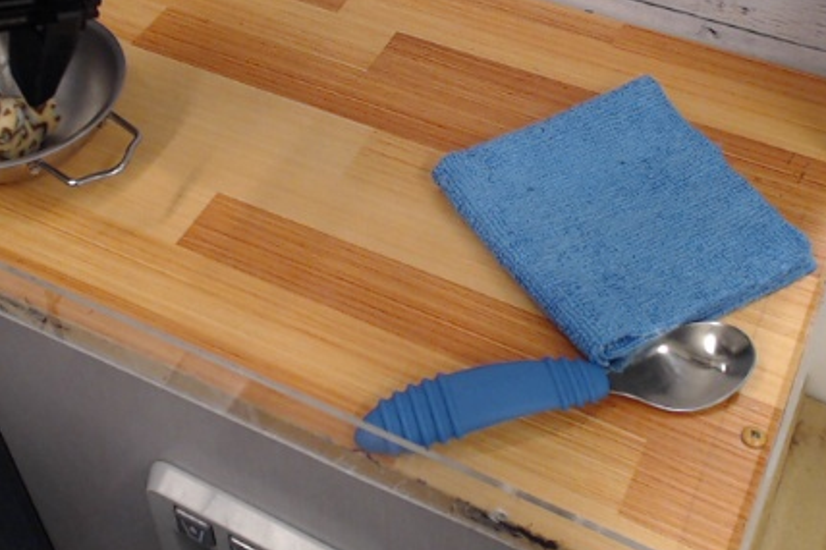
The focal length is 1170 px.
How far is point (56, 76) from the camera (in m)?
0.471
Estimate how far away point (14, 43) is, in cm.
48.1
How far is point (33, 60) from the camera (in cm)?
46.7
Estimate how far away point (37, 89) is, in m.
0.472
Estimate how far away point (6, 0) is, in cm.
44.6
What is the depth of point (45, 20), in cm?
44.7
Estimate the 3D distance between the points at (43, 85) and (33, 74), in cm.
0.6
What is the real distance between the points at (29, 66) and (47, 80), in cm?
1.0
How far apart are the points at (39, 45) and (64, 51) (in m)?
0.010
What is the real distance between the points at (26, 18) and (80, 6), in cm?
2.1
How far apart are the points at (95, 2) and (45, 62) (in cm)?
3.1
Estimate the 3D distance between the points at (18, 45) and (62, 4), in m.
0.041
